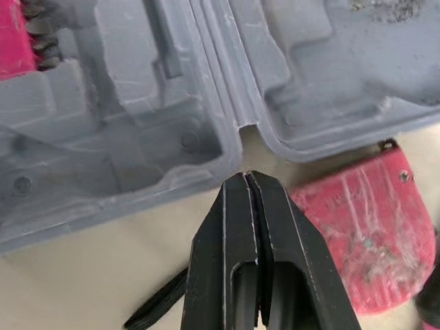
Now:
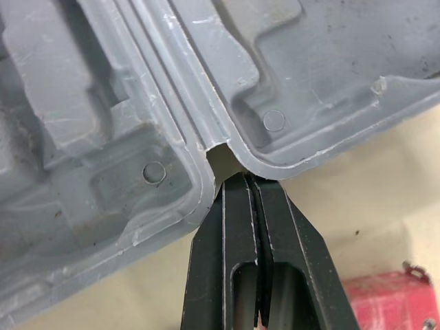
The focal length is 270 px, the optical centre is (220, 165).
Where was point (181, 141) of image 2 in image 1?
moved
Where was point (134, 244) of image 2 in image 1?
moved
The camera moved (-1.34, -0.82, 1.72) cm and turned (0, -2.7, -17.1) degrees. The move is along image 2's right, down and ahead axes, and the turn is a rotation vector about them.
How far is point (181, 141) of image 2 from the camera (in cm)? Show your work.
In image 1: it moved, so can't triangulate
Depth: about 8.4 cm
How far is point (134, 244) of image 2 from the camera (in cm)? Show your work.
In image 1: it moved, so can't triangulate
Depth: about 8.3 cm
